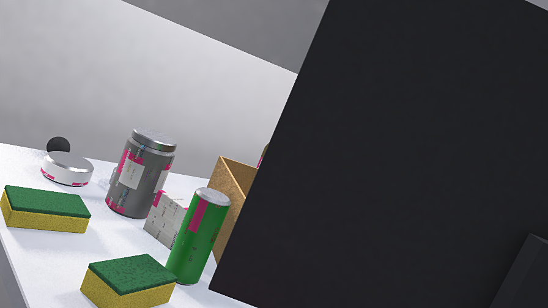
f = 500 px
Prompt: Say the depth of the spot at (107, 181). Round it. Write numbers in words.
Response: Ninety-six centimetres

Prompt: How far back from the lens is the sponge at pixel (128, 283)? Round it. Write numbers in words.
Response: Fifty-seven centimetres

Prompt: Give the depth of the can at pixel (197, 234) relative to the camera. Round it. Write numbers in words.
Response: Sixty-eight centimetres

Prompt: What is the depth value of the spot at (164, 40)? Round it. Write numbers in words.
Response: One hundred twenty-two centimetres

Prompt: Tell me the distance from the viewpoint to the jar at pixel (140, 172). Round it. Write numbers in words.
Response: Eighty-two centimetres

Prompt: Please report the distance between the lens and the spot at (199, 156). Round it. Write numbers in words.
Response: One hundred forty-three centimetres

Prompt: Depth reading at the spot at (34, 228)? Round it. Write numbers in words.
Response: Sixty-eight centimetres

